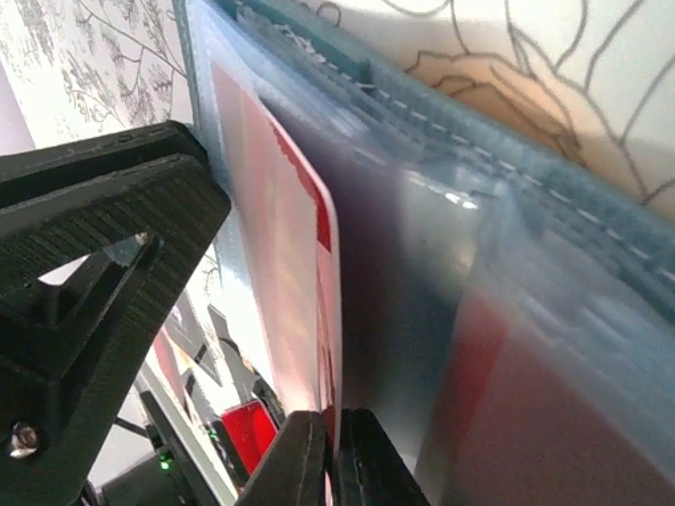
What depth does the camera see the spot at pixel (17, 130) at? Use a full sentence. The spot at pixel (17, 130) is at a depth of 58.4 centimeters.
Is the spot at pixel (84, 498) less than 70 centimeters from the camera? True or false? True.
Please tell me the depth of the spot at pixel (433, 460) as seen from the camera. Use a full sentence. The spot at pixel (433, 460) has a depth from the camera of 9.9 centimeters.
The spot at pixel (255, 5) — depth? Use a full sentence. Measured from the camera, the spot at pixel (255, 5) is 9.1 centimeters away.
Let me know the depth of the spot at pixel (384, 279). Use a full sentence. The distance between the lens and the spot at pixel (384, 279) is 8.8 centimeters.
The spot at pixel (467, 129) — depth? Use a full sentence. The scene depth at the spot at pixel (467, 129) is 6.2 centimeters.
